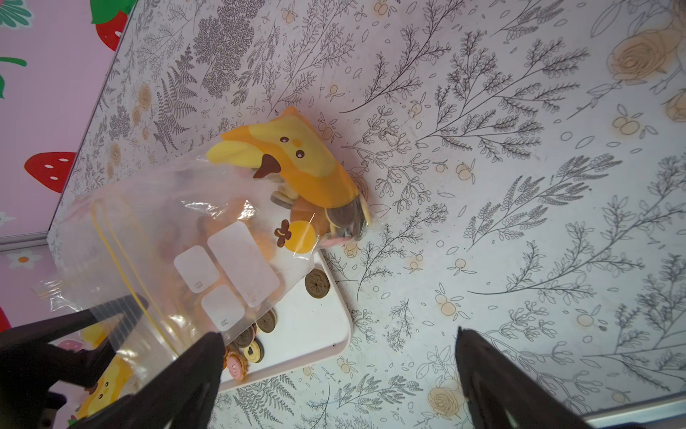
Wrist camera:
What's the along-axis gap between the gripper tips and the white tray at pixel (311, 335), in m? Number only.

0.137

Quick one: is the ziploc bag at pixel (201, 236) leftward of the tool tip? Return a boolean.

True

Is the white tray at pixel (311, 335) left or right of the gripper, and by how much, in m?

0.036 left

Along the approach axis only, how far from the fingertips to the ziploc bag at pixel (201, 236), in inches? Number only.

3.3

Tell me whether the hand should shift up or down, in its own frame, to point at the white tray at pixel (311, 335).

down

